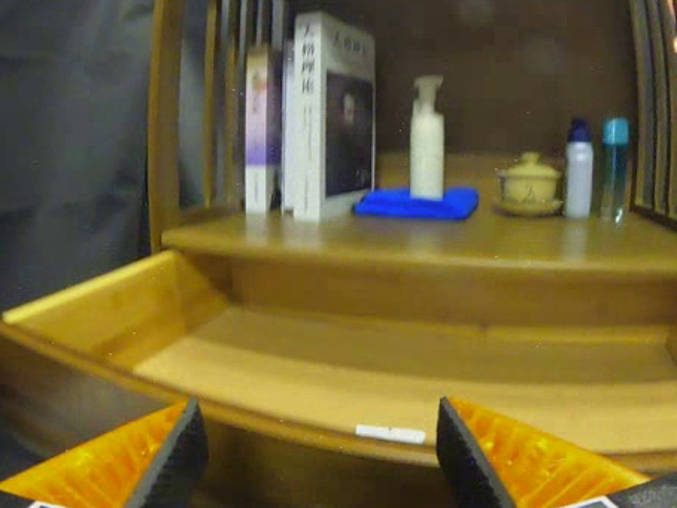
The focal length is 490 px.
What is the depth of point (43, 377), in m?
0.223
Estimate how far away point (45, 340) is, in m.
0.232
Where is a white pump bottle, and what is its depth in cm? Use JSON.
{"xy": [427, 124], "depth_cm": 59.1}
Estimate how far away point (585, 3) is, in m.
0.600
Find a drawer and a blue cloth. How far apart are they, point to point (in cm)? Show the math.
Drawer: pixel (644, 365), depth: about 34.4 cm
Blue cloth: pixel (386, 201), depth: about 57.7 cm
Difference across the image: about 27.1 cm
Depth difference = 57.7 - 34.4 = 23.3 cm
Total distance = sqrt(difference across the image^2 + depth difference^2) = sqrt(27.1^2 + 23.3^2) = 35.7 cm
